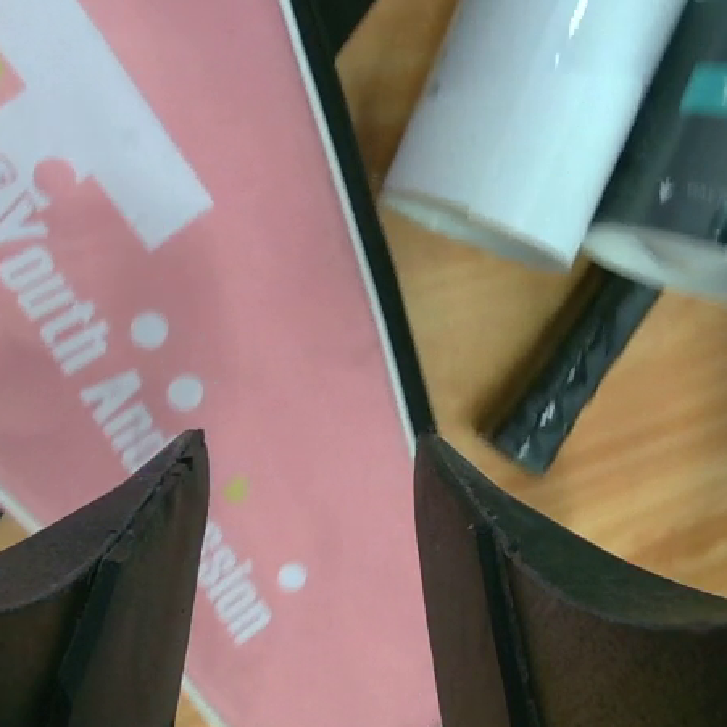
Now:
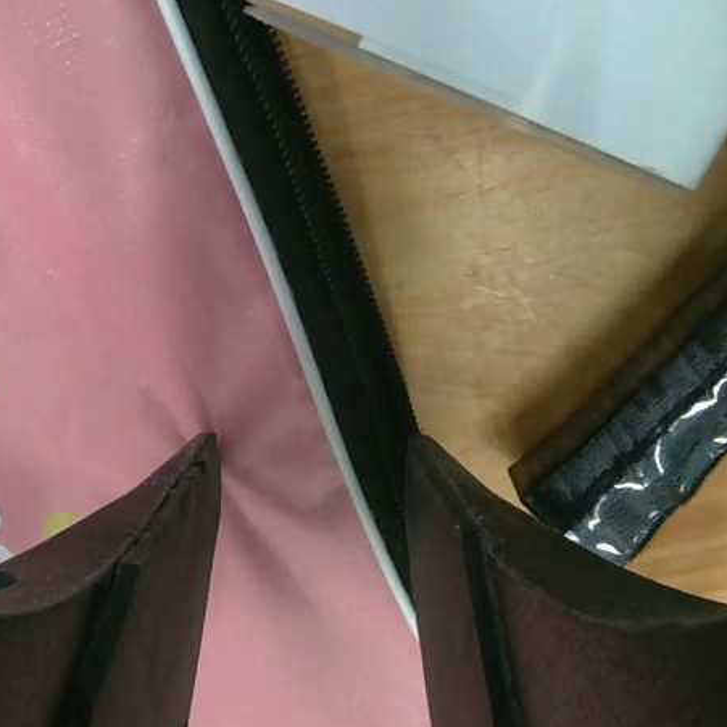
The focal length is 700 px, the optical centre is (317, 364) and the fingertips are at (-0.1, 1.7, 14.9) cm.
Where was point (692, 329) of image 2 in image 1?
[556, 348]
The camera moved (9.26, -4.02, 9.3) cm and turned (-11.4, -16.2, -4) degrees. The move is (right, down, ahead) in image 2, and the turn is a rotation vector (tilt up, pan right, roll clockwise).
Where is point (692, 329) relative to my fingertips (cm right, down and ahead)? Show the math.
Same point in image 1: (556, 348)
Lens distortion: small
With the camera's turn undone = (556, 348) rotated by (11.4, 16.2, 4) degrees = (824, 219)
Parallax in x = 824 − 692 = 132 px
Pixels from centre = 824 − 317 = 507 px
Depth = (focal length × move right − pixels from centre × move ahead) ÷ parallax = (700 × 9.26 − 507 × 9.3) ÷ 132 = (6482 − 4715.1) ÷ 132 = 1766.9 ÷ 132 = 13.4 cm
Right of the camera = (x − centre x) × depth ÷ focal length = (692 − 317) × 13.4 ÷ 700 = 7.2 cm
Down from the camera = (y − centre y) × depth ÷ focal length = (329 − 364) × 13.4 ÷ 700 = -0.7 cm
Offset = (right, down, depth) − fingertips = (7.2, -0.7, 13.4) − (-0.1, 1.7, 14.9) = (7.3, -2.4, -1.5) cm
If I closed now, would that point be between the fingertips? no
